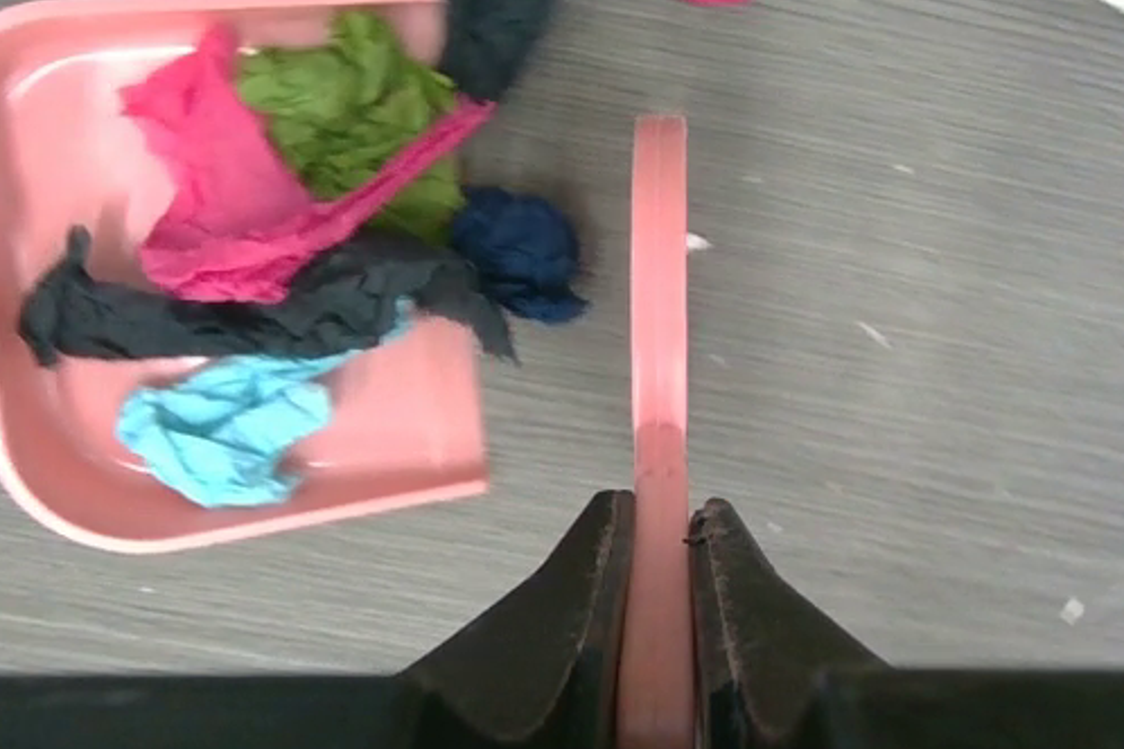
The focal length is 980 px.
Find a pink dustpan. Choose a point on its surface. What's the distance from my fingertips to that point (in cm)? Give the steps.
Where the fingertips would meet: pixel (657, 521), depth ≈ 14.9 cm
Pink dustpan: pixel (28, 163), depth ≈ 25.1 cm
Ahead = object depth - fingertip depth = 25.1 - 14.9 = 10.2 cm
Right of the fingertips ≈ -16.5 cm
Down from the fingertips ≈ -8.0 cm
Straight-line distance = √(ahead² + right² + down²) = √(10.2² + (-16.5)² + (-8.0)²) = 21.0 cm
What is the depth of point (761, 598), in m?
0.10
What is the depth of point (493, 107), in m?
0.27
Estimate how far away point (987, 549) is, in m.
0.33
